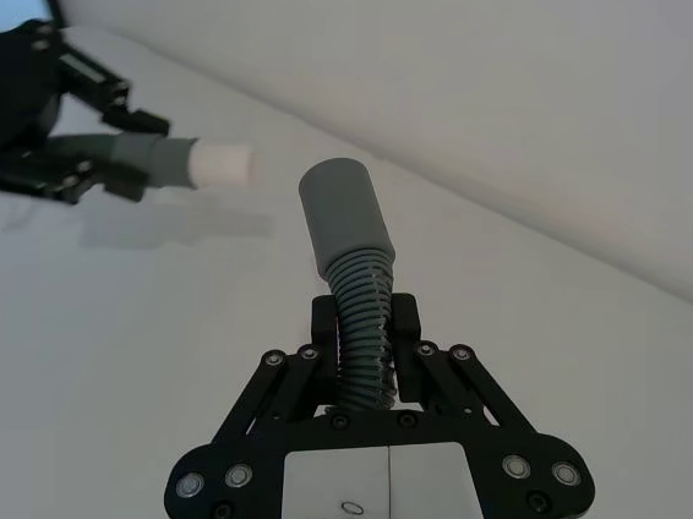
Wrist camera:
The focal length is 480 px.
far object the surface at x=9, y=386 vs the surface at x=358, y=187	surface at x=9, y=386
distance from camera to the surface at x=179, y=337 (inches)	11.2
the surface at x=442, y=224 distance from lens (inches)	13.9
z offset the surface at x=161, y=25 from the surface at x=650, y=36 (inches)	12.2
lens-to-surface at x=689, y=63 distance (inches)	9.5
